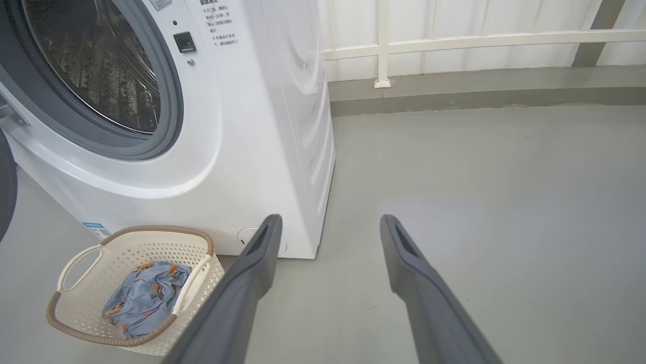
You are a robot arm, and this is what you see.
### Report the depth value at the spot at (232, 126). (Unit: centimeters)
Looks like 35.3 cm.

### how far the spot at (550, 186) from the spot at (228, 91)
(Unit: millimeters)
Roughly 800 mm in a straight line.

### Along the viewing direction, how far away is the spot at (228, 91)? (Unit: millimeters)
I'd estimate 319 mm.

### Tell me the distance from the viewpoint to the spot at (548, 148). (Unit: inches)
29.5 in or so.

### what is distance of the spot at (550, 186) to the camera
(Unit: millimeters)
Maybe 635 mm.

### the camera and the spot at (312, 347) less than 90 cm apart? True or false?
true

